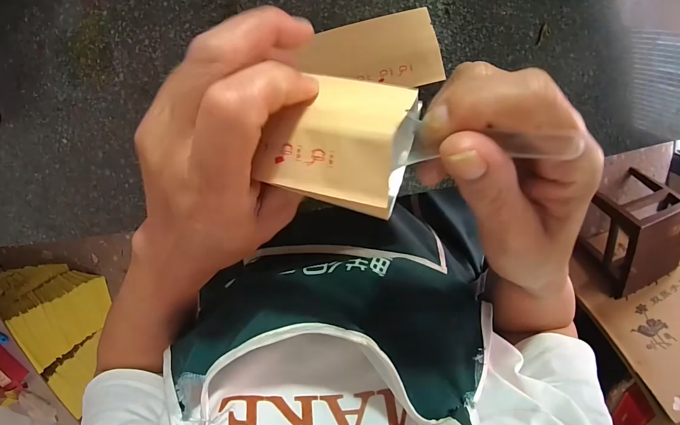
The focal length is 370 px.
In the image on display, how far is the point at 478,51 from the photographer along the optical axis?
23.5 cm

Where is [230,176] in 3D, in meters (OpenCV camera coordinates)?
(-0.038, -0.013, 0.125)

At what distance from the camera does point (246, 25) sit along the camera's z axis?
11.9 cm

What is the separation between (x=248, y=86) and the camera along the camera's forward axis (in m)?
0.111

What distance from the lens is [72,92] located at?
22.4 centimetres

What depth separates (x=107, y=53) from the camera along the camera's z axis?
0.215 m

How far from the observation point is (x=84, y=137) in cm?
24.0

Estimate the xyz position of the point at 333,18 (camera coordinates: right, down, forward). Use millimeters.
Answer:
(1, -128, 222)

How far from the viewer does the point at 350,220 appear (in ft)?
1.127

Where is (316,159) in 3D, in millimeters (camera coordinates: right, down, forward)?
(-8, -19, 134)

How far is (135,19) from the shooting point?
208 millimetres

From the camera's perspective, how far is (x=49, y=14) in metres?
0.195
